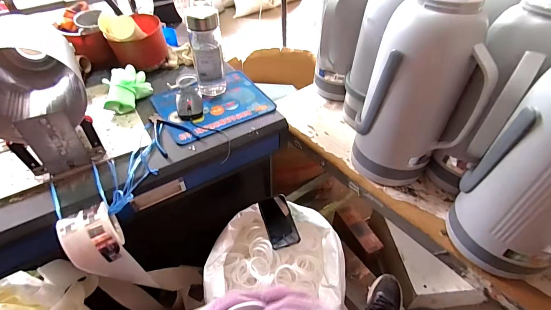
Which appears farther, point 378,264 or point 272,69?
point 272,69

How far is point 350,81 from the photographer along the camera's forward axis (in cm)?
75.3

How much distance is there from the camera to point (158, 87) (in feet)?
2.510

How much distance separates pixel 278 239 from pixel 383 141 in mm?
416

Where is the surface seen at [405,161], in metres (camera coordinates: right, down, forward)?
(0.264, 0.014, 0.590)

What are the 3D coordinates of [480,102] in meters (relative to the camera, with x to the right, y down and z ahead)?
(0.319, -0.082, 0.453)

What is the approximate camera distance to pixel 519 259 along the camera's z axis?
44.3 centimetres

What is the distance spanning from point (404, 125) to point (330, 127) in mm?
260

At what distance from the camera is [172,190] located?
0.615 m

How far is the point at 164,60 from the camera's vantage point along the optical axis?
2.790 ft

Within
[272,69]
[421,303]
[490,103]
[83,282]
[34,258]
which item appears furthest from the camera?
[272,69]

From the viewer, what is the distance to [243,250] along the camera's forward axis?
0.848 m

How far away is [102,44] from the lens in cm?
80.4

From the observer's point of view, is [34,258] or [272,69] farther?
[272,69]

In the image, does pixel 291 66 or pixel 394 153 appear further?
pixel 291 66

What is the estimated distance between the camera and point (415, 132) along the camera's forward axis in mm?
550

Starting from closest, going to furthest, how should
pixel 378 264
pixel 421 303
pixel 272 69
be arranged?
pixel 421 303 → pixel 378 264 → pixel 272 69

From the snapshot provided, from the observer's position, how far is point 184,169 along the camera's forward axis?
2.007 ft

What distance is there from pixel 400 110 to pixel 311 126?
0.951 ft

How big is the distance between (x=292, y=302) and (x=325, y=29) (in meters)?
0.636

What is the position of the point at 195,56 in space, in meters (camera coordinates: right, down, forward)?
(-0.190, -0.236, 0.694)

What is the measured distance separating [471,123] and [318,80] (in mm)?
489

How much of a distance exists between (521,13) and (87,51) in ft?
3.131
